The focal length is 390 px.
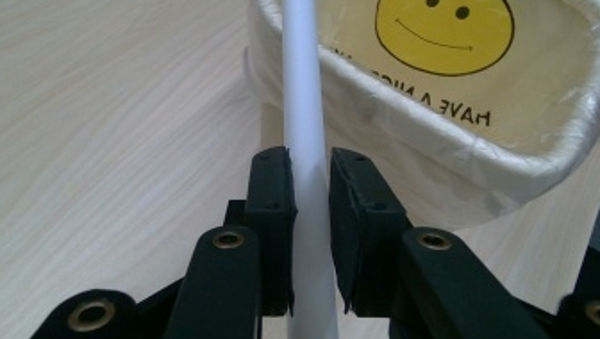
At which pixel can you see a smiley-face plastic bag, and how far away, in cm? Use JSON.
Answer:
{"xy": [445, 8], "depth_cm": 26.5}

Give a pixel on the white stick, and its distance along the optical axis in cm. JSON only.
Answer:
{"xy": [302, 100], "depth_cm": 12.2}

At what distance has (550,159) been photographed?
15.7 cm

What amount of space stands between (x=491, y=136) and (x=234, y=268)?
27.6 cm

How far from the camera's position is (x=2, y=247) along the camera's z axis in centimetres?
24.7

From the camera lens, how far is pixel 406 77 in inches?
11.68

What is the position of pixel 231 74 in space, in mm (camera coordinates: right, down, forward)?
(-64, -89, 355)

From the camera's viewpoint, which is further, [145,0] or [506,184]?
[145,0]

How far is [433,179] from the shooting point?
0.586 feet

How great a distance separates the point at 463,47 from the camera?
0.274 metres

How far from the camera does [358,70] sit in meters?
0.168

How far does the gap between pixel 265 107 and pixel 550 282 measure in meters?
0.242

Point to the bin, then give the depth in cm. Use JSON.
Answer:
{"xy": [397, 136], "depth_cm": 17.1}

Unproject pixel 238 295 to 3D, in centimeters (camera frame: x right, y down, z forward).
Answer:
(-1.0, 1.9, 5.9)

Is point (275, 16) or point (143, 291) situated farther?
point (143, 291)

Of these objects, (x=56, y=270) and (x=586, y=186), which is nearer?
(x=56, y=270)

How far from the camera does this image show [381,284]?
0.082 metres

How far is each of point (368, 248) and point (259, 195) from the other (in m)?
0.025

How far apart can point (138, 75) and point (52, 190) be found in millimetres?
125

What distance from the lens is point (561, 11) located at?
0.236m
